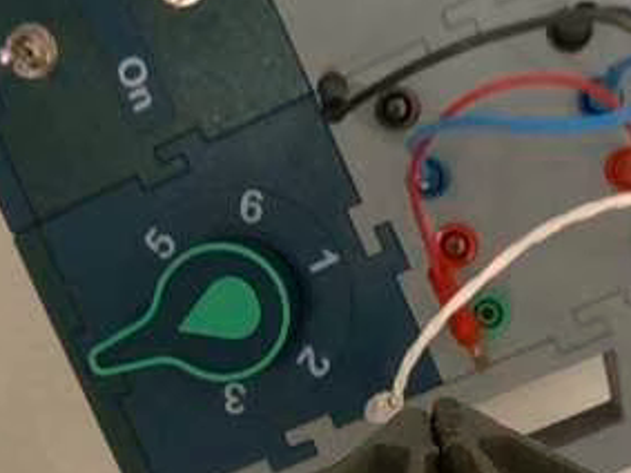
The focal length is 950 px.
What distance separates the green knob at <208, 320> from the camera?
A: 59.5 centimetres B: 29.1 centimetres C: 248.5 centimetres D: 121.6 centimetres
B

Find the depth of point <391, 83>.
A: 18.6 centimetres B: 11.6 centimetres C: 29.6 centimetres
C

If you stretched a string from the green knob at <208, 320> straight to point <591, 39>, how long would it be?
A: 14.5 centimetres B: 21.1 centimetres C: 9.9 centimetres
A

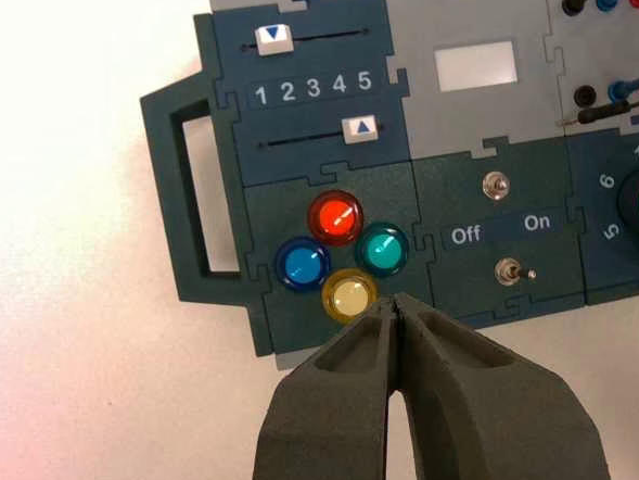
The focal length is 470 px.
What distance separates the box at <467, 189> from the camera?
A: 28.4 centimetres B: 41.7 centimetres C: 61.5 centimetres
A

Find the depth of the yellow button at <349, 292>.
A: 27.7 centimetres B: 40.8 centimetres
A

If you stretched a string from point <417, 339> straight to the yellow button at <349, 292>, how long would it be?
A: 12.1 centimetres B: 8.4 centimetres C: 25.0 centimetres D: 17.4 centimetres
D

